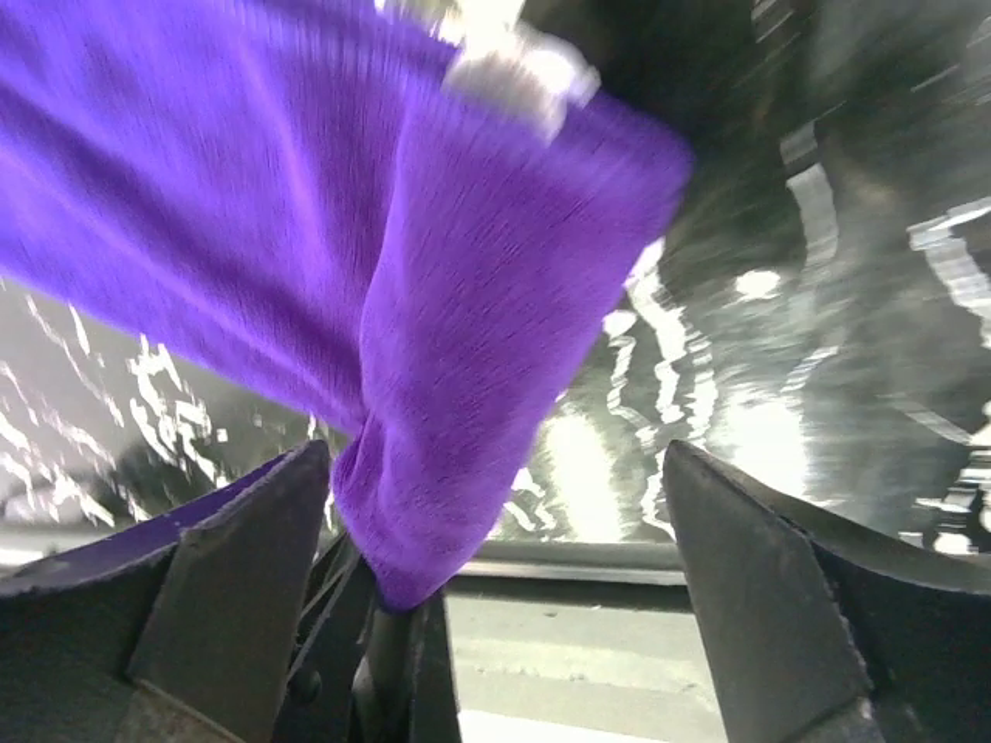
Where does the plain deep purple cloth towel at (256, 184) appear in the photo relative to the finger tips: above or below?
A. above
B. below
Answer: A. above
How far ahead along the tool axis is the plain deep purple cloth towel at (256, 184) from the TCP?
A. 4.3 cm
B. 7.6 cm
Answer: B. 7.6 cm
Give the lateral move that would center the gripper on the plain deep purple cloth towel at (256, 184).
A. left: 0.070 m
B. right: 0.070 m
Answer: A. left: 0.070 m
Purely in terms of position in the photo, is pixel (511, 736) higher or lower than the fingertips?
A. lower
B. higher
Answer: A. lower
